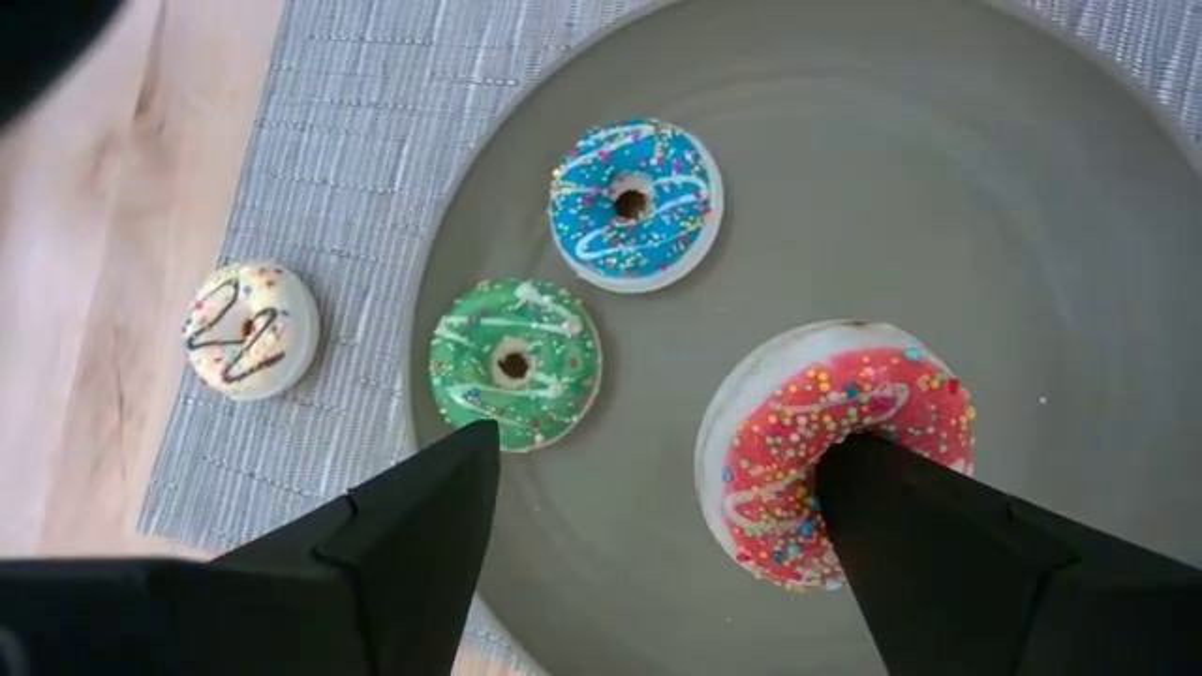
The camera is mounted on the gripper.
If the red donut @ (840, 378) were put where the blue donut @ (635, 186) is and the blue donut @ (635, 186) where the red donut @ (840, 378) is, would the blue donut @ (635, 186) be moving toward the camera? Answer: yes
If the blue donut @ (635, 186) were shoved sideways into the red donut @ (840, 378), which side of the blue donut @ (635, 186) would take the hit, left or right, as the camera sees it? Answer: right
If the green donut @ (515, 346) started tipping sideways toward the red donut @ (840, 378), which side of the green donut @ (515, 346), left or right as the camera sees it, would need a brace? Answer: right
Suppose the grey plate @ (966, 196) gets bumped rightward in the photo. Does that move it toward the centre? Answer: no
